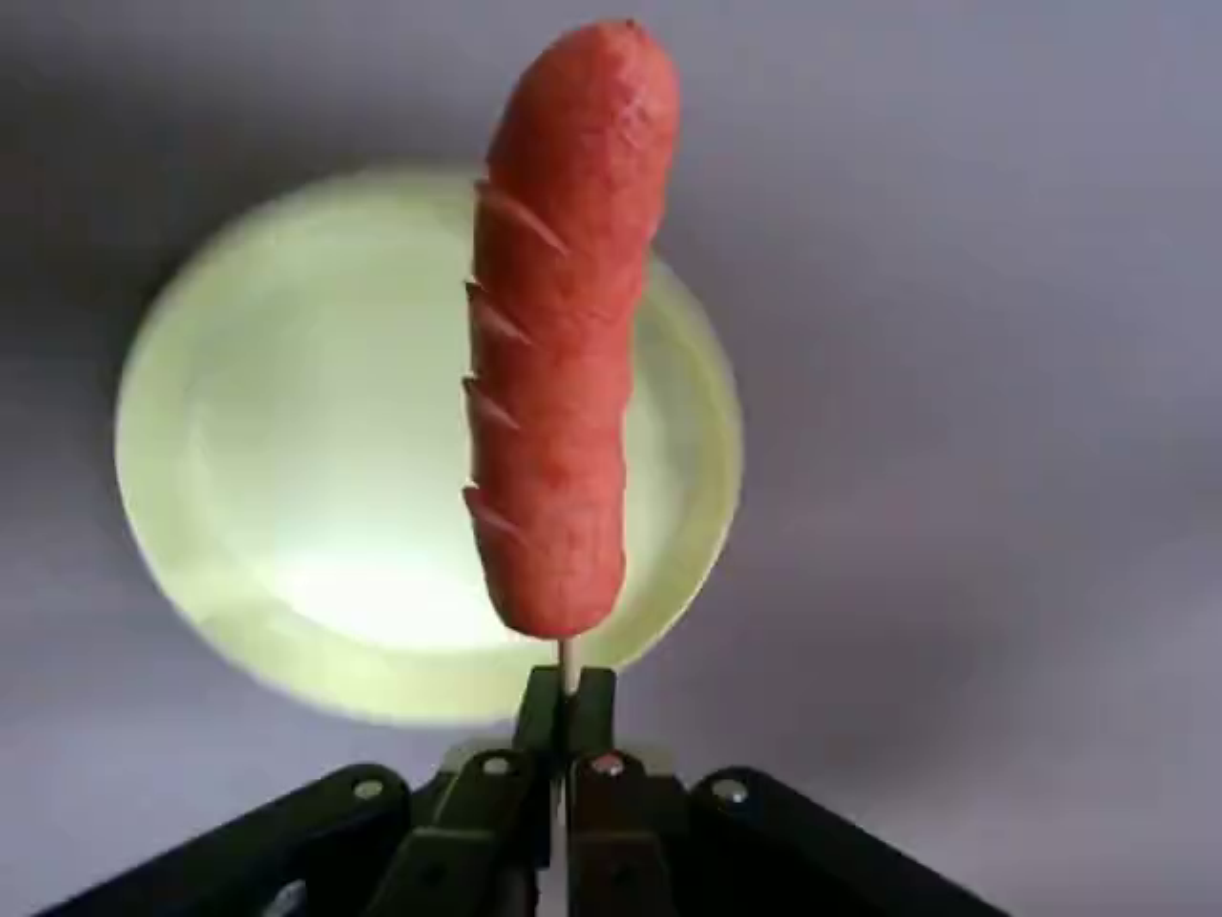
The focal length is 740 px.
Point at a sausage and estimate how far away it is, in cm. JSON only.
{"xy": [569, 199], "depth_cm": 9.5}
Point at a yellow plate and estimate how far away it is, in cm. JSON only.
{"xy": [291, 438], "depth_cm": 22.9}
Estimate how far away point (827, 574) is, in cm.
29.0
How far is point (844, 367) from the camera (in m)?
0.249
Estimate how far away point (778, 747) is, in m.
0.333
